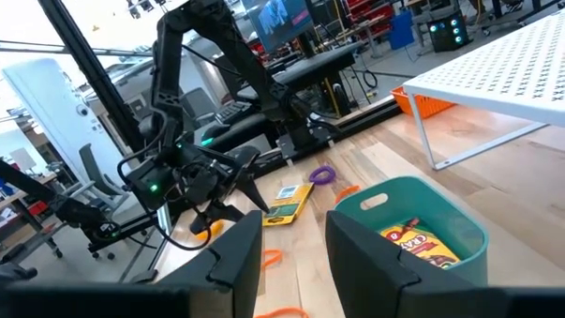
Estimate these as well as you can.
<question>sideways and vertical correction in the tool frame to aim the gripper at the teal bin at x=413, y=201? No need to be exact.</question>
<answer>16 centimeters right and 10 centimeters down</answer>
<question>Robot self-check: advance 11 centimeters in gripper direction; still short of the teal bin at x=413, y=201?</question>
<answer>Yes</answer>
